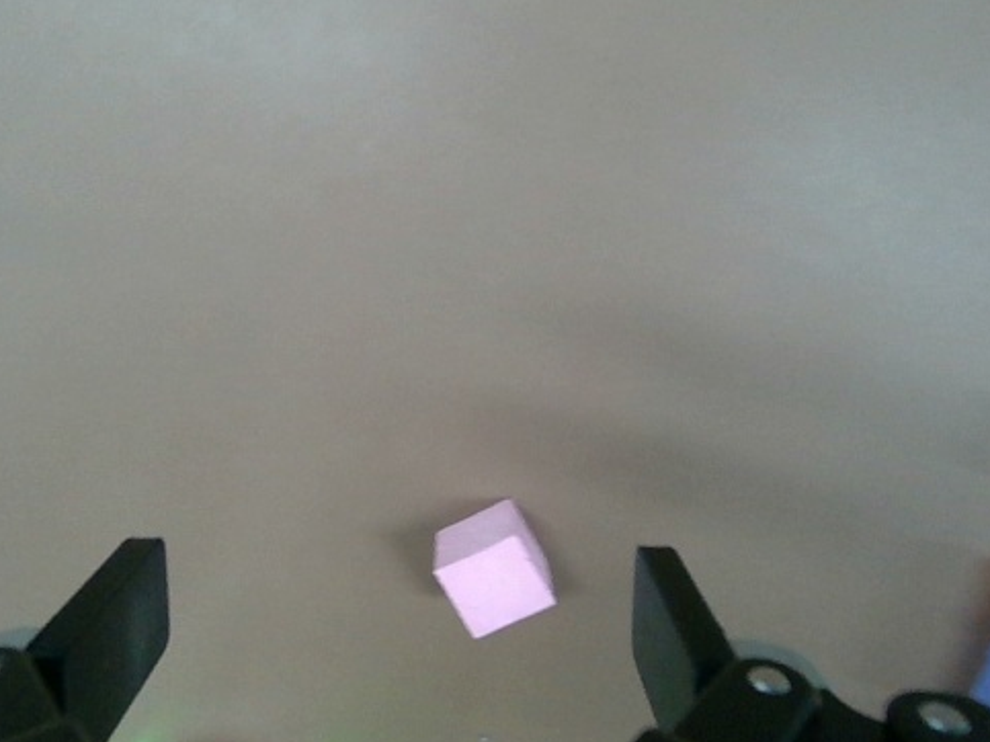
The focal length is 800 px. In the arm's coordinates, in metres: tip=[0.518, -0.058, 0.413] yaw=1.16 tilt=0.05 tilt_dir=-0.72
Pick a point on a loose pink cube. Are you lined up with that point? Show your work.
Loose pink cube: pixel (497, 566)
Going straight down, the gripper lands at: (446, 295)
Offset right in the image ≈ 0.032 m
Offset up in the image ≈ -0.183 m
Image right, in the arm's axes = (cos(yaw), sin(yaw)) = (cos(1.16), sin(1.16)) = (0.399, 0.917)
Image up, in the arm's axes = (-sin(yaw), cos(yaw)) = (-0.917, 0.399)
Move = offset right · image right + offset up · image up = 0.032 · (0.399, 0.917) + (-0.183) · (-0.917, 0.399) = (0.181, -0.044) m
Goal = tip + move = (0.518, -0.058) + (0.181, -0.044) = (0.699, -0.102) m
Length of the move = √(0.181² + (-0.044)²) = 0.186 m
Lined up (within 0.02 m)? 0.186 ≥ 0.02, so no
